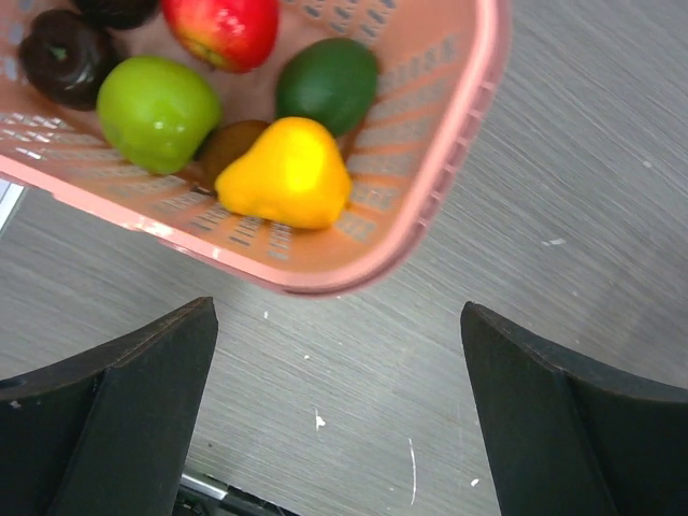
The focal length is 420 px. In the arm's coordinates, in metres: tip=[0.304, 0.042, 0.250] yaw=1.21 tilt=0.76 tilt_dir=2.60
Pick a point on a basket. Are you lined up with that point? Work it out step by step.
Basket: pixel (441, 48)
Where the gripper would land, going straight down: (318, 277)
Offset right in the image ≈ 0.072 m
Offset up in the image ≈ 0.122 m
Image right, in the arm's axes = (cos(yaw), sin(yaw)) = (cos(1.21), sin(1.21)) = (0.353, 0.936)
Image up, in the arm's axes = (-sin(yaw), cos(yaw)) = (-0.936, 0.353)
Move = offset right * image right + offset up * image up = 0.072 * (0.353, 0.936) + 0.122 * (-0.936, 0.353) = (-0.089, 0.110) m
Goal = tip + move = (0.304, 0.042) + (-0.089, 0.110) = (0.215, 0.152) m
Length of the move = sqrt((-0.089)^2 + 0.110^2) = 0.141 m
Lined up (within 0.02 m)? 0.141 >= 0.02, so no
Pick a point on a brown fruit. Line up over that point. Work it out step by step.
Brown fruit: pixel (230, 142)
Where the gripper would land, going straight down: (318, 277)
Offset right in the image ≈ -0.050 m
Offset up in the image ≈ 0.078 m
Image right, in the arm's axes = (cos(yaw), sin(yaw)) = (cos(1.21), sin(1.21)) = (0.353, 0.936)
Image up, in the arm's axes = (-sin(yaw), cos(yaw)) = (-0.936, 0.353)
Move = offset right * image right + offset up * image up = -0.050 * (0.353, 0.936) + 0.078 * (-0.936, 0.353) = (-0.091, -0.019) m
Goal = tip + move = (0.304, 0.042) + (-0.091, -0.019) = (0.213, 0.023) m
Length of the move = sqrt((-0.091)^2 + (-0.019)^2) = 0.093 m
Lined up to begin with (within 0.02 m)? 0.093 >= 0.02, so no
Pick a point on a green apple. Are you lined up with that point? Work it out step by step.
Green apple: pixel (158, 110)
Where the gripper would land, going straight down: (318, 277)
Offset right in the image ≈ -0.091 m
Offset up in the image ≈ 0.094 m
Image right, in the arm's axes = (cos(yaw), sin(yaw)) = (cos(1.21), sin(1.21)) = (0.353, 0.936)
Image up, in the arm's axes = (-sin(yaw), cos(yaw)) = (-0.936, 0.353)
Move = offset right * image right + offset up * image up = -0.091 * (0.353, 0.936) + 0.094 * (-0.936, 0.353) = (-0.120, -0.052) m
Goal = tip + move = (0.304, 0.042) + (-0.120, -0.052) = (0.184, -0.010) m
Length of the move = sqrt((-0.120)^2 + (-0.052)^2) = 0.131 m
Lined up (within 0.02 m)? 0.131 >= 0.02, so no
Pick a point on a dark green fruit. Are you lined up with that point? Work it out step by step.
Dark green fruit: pixel (123, 15)
Where the gripper would land, going straight down: (318, 277)
Offset right in the image ≈ -0.122 m
Offset up in the image ≈ 0.164 m
Image right, in the arm's axes = (cos(yaw), sin(yaw)) = (cos(1.21), sin(1.21)) = (0.353, 0.936)
Image up, in the arm's axes = (-sin(yaw), cos(yaw)) = (-0.936, 0.353)
Move = offset right * image right + offset up * image up = -0.122 * (0.353, 0.936) + 0.164 * (-0.936, 0.353) = (-0.197, -0.056) m
Goal = tip + move = (0.304, 0.042) + (-0.197, -0.056) = (0.107, -0.014) m
Length of the move = sqrt((-0.197)^2 + (-0.056)^2) = 0.205 m
Lined up (within 0.02 m)? 0.205 >= 0.02, so no
